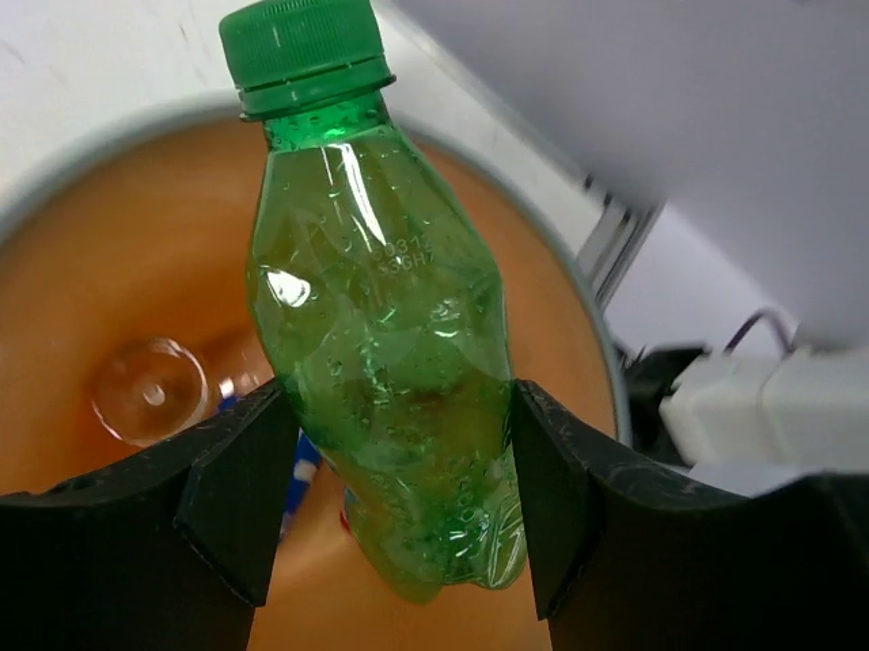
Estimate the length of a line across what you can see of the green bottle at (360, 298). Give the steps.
Real span ≈ 5.5 cm
Endpoints: (251, 311), (502, 283)
Span in the image = √((502 − 251)² + (311 − 283)²) = 253 px
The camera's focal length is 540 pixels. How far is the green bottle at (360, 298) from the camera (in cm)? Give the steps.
Depth = focal length × real span / span in the image = 540 × 5.5 / 253 = 11.7 cm
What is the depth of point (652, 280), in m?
0.571
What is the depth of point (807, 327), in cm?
62.9
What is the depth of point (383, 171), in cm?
10.4
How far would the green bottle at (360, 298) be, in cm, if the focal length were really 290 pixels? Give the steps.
Depth = focal length × real span / span in the image = 290 × 5.5 / 253 = 6.3 cm
